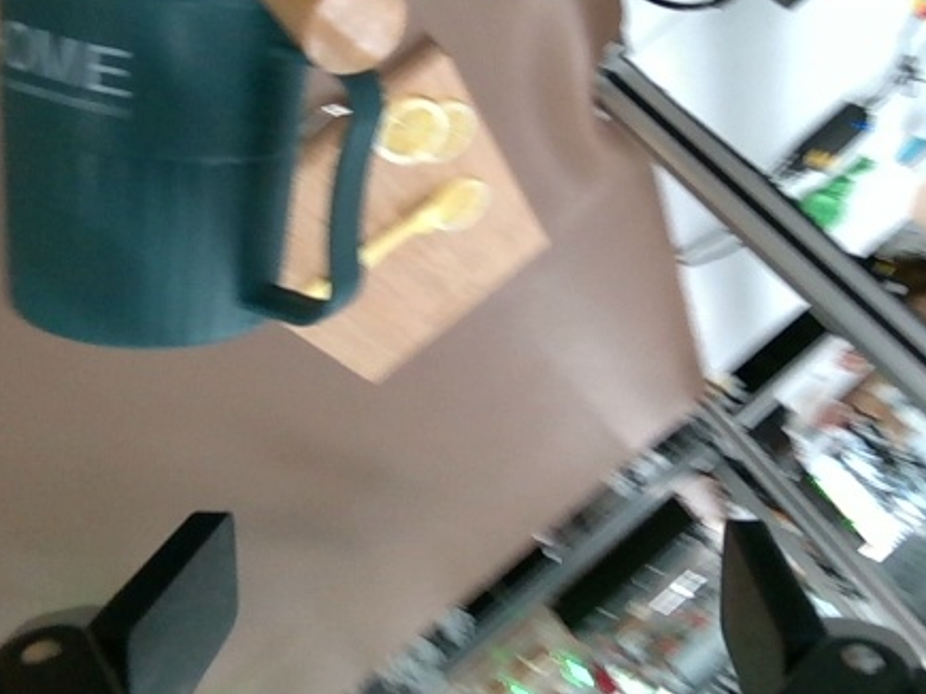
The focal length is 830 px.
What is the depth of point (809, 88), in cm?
109.2
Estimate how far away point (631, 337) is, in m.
1.29
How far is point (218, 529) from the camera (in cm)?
14.3
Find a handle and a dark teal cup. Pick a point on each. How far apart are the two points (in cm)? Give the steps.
Handle: at (343, 13), depth: about 17.6 cm
Dark teal cup: at (150, 77), depth: about 19.4 cm
Gap in the image plane: about 5.1 cm
Depth gap = 19.4 - 17.6 = 1.8 cm
Straight-line distance = sqrt(gap in the image plane^2 + depth gap^2) = sqrt(5.1^2 + 1.8^2) = 5.4 cm
